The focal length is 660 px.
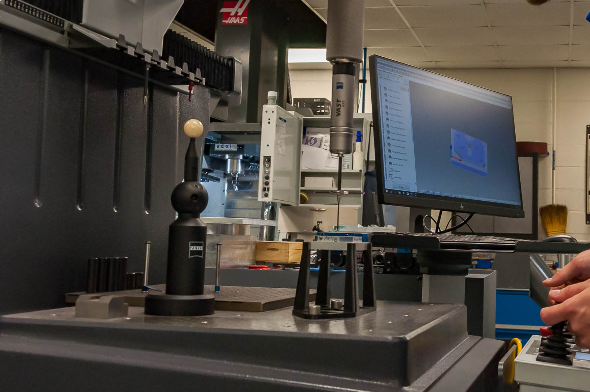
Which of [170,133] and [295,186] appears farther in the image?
[295,186]

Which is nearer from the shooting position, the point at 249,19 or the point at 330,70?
the point at 249,19

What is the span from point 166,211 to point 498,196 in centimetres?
116

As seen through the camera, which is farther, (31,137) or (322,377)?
(31,137)

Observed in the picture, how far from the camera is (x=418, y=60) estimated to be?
711 cm

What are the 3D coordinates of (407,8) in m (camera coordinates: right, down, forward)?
(0.95, -1.58, 5.48)

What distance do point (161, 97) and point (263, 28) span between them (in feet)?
14.1

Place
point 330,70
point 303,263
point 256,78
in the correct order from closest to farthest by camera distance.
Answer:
point 303,263
point 256,78
point 330,70

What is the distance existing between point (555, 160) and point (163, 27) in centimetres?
660

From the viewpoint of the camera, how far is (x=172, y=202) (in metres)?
0.71

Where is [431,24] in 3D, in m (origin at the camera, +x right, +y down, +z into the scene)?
(1.23, -1.55, 5.89)

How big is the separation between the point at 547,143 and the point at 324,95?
256 cm

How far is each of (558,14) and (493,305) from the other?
4.75m

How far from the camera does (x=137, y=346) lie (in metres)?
0.58

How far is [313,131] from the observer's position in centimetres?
445

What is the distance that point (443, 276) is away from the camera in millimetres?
1292

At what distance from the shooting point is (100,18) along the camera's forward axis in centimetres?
97

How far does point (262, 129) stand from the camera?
11.8 feet

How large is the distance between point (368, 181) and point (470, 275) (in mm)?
2550

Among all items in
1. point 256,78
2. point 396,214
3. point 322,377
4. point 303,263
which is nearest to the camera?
point 322,377

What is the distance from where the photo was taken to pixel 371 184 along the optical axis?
358cm

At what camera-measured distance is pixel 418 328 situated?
2.01ft

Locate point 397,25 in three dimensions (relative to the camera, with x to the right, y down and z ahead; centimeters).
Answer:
(94, -156, 596)
